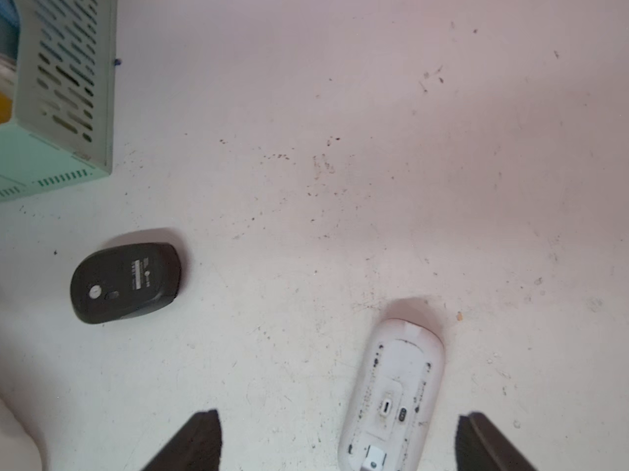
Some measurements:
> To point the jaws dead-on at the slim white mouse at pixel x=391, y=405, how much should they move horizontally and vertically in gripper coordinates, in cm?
3 centimeters right, 11 centimeters down
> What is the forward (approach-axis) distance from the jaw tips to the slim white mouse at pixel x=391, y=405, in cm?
9 centimeters
